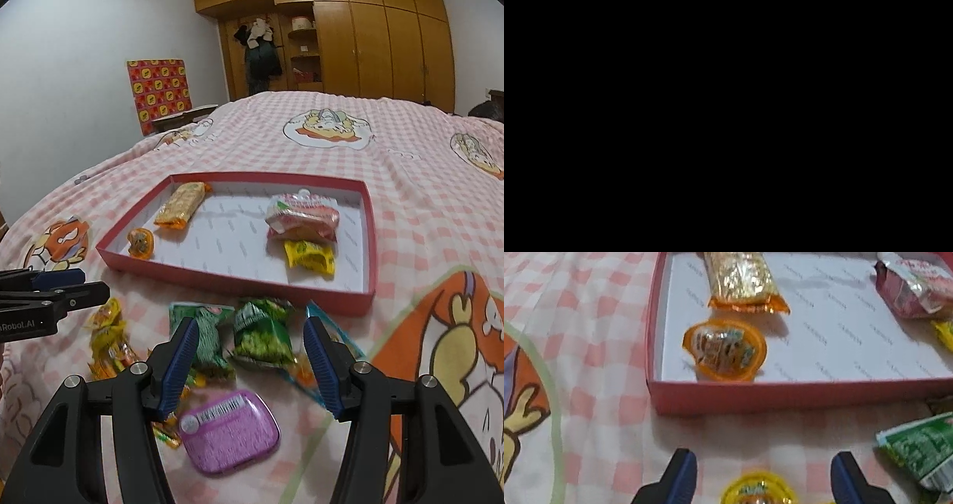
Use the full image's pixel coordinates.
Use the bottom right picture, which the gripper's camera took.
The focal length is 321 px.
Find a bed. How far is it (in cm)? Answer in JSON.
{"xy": [607, 268], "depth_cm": 22.5}
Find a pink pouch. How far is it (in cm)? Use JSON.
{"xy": [923, 287], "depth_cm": 21.7}
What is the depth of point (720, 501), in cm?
15.0
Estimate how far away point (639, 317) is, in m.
0.200
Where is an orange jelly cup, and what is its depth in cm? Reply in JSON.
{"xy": [724, 349], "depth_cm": 17.8}
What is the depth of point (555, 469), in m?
0.142
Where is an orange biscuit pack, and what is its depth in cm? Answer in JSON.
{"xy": [740, 268], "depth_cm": 21.6}
